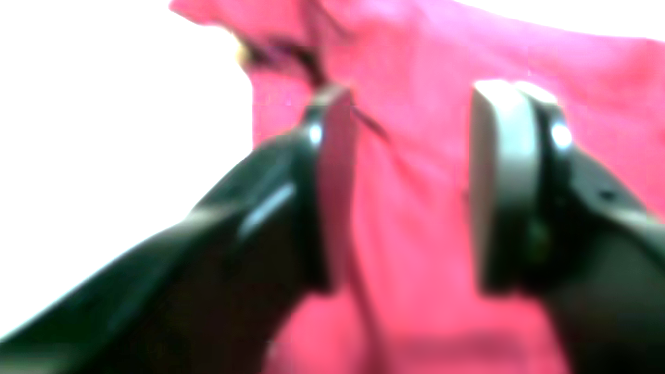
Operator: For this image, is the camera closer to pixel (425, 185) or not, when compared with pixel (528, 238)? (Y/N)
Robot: N
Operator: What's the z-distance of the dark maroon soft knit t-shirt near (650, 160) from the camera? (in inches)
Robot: roughly 9.1 inches
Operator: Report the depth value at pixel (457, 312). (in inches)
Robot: roughly 8.2 inches
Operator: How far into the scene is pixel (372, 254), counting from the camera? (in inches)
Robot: roughly 8.7 inches
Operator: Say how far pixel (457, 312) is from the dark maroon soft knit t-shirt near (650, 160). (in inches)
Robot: roughly 5.0 inches
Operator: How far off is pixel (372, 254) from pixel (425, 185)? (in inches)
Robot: roughly 1.6 inches
